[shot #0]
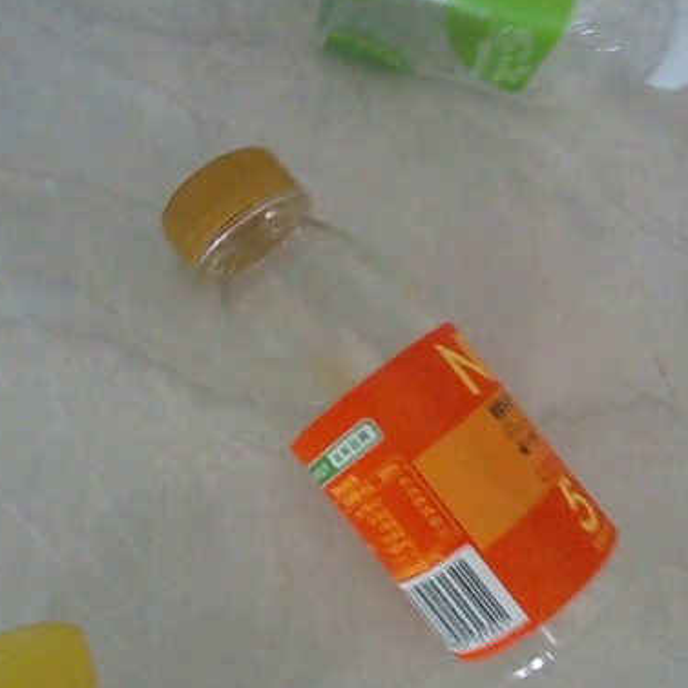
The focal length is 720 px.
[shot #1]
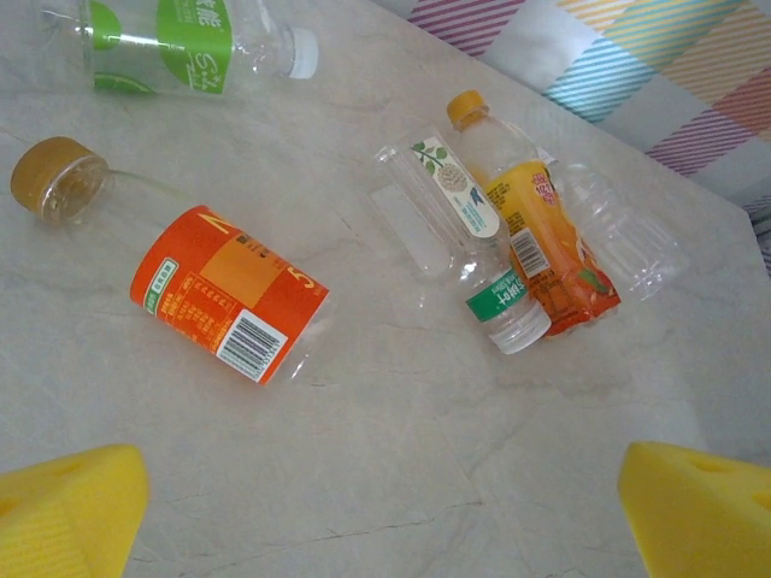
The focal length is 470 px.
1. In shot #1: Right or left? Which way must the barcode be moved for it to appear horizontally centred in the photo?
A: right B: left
A
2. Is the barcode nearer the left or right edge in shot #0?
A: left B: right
B
